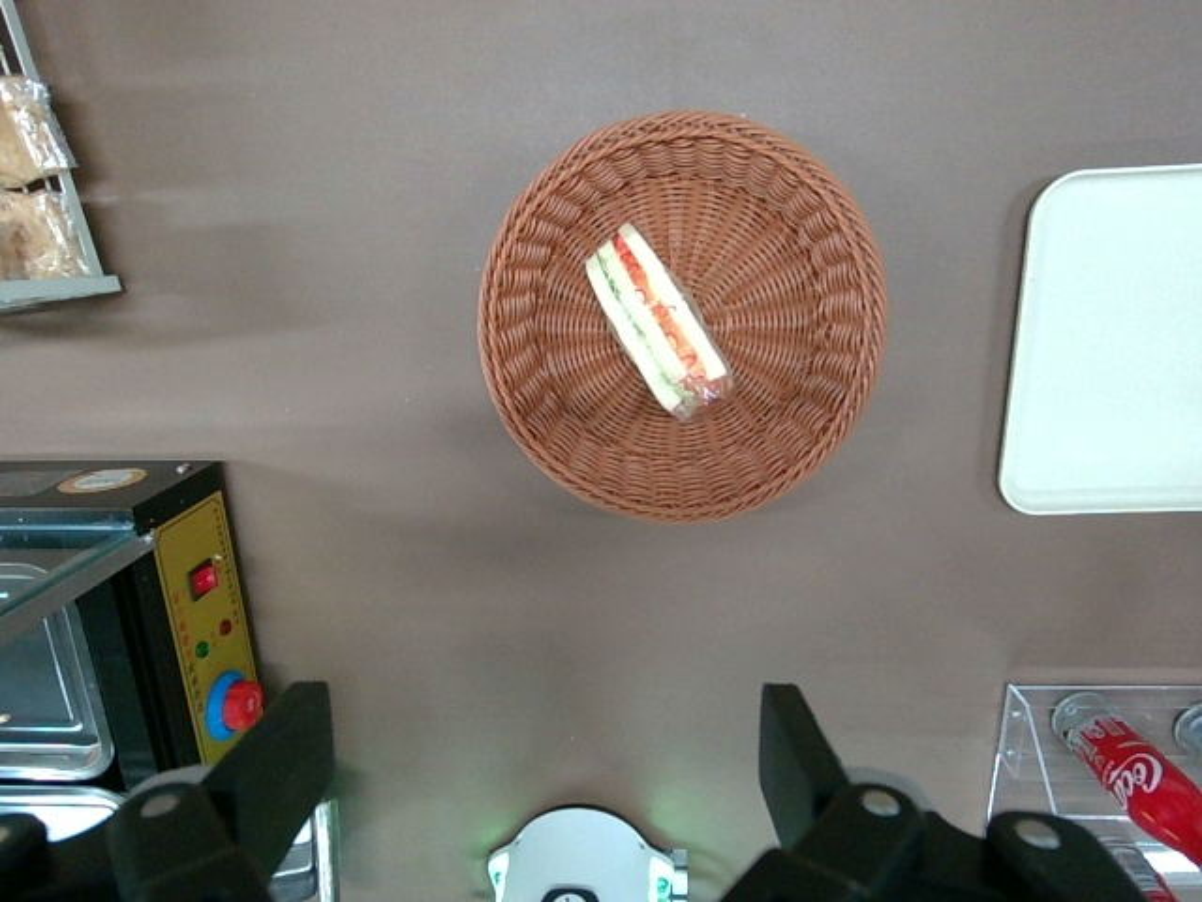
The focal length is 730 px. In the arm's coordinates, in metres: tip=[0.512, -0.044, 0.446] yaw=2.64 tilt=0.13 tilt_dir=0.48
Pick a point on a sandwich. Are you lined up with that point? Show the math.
Sandwich: at (656, 320)
Going straight down, the gripper lands at: (625, 379)
Offset right in the picture ≈ 0.024 m
Offset up in the picture ≈ 0.054 m
Picture right, in the arm's axes = (cos(yaw), sin(yaw)) = (cos(2.64), sin(2.64)) = (-0.877, 0.481)
Picture up, in the arm's axes = (-sin(yaw), cos(yaw)) = (-0.481, -0.877)
Move = offset right · picture right + offset up · picture up = 0.024 · (-0.877, 0.481) + 0.054 · (-0.481, -0.877) = (-0.047, -0.036) m
Goal = tip + move = (0.512, -0.044) + (-0.047, -0.036) = (0.465, -0.080) m
Distance to move = √((-0.047)² + (-0.036)²) = 0.059 m
Lined up (within 0.02 m)? 0.059 ≥ 0.02, so no
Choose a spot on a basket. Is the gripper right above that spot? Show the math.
Basket: at (547, 403)
Going straight down, the gripper lands at: (625, 379)
Offset right in the picture ≈ -0.062 m
Offset up in the picture ≈ -0.017 m
Picture right, in the arm's axes = (cos(yaw), sin(yaw)) = (cos(2.64), sin(2.64)) = (-0.877, 0.481)
Picture up, in the arm's axes = (-sin(yaw), cos(yaw)) = (-0.481, -0.877)
Move = offset right · picture right + offset up · picture up = -0.062 · (-0.877, 0.481) + (-0.017) · (-0.481, -0.877) = (0.063, -0.015) m
Goal = tip + move = (0.512, -0.044) + (0.063, -0.015) = (0.575, -0.059) m
Distance to move = √(0.063² + (-0.015)²) = 0.065 m
Lined up (within 0.02 m)? 0.065 ≥ 0.02, so no
